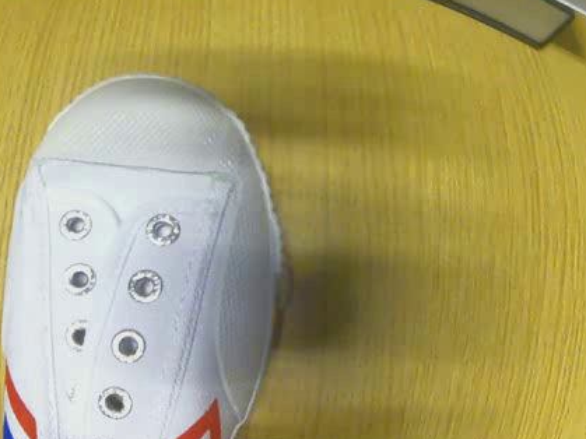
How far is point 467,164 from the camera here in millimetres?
202

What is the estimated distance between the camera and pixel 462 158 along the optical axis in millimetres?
202

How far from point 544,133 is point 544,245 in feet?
0.220

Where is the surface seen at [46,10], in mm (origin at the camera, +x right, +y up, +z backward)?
(-117, 134, -194)

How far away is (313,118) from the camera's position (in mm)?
196

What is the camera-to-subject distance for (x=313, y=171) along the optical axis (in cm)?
19.1

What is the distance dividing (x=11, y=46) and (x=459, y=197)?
0.753ft

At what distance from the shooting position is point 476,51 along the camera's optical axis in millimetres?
219

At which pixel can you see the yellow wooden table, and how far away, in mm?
[495,297], 191 mm

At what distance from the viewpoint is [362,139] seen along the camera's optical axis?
0.646 feet

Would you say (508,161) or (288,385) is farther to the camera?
(508,161)

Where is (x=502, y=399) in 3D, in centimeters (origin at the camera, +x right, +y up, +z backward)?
(10.3, -8.8, -18.3)

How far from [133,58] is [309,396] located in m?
0.187

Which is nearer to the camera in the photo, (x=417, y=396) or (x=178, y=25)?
(x=417, y=396)

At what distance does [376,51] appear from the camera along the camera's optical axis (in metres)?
0.209

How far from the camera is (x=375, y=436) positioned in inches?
6.75

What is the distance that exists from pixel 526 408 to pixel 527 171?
12.8 centimetres

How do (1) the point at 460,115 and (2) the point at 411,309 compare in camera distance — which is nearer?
(2) the point at 411,309
